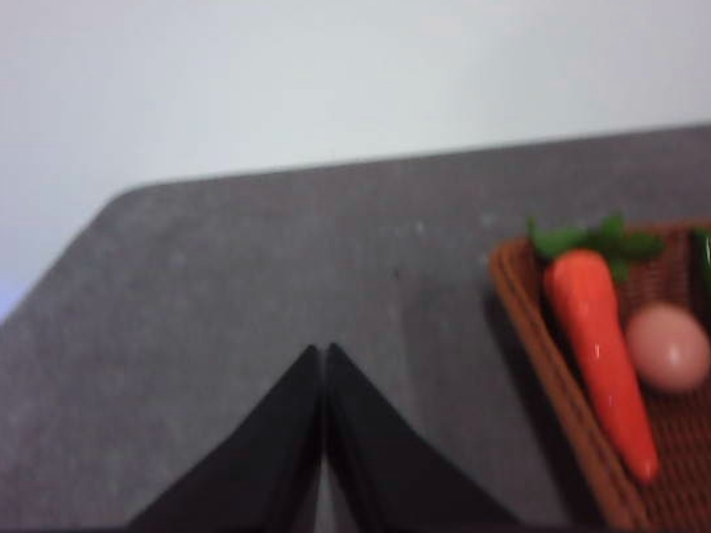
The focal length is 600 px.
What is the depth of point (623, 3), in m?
0.690
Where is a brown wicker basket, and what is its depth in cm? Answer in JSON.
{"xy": [690, 496], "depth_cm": 28.6}
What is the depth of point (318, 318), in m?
0.480
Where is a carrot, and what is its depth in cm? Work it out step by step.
Position in the image: (579, 282)
Edges: (568, 252), (645, 483)
Size in pixels = sqrt((645 - 568)^2 + (483 - 252)^2) = 243 px
Actual size: about 13.9 cm
Depth = focal length * actual size / size in pixels = 600 * 13.9 / 243 = 34.3 cm
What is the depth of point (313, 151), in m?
0.771
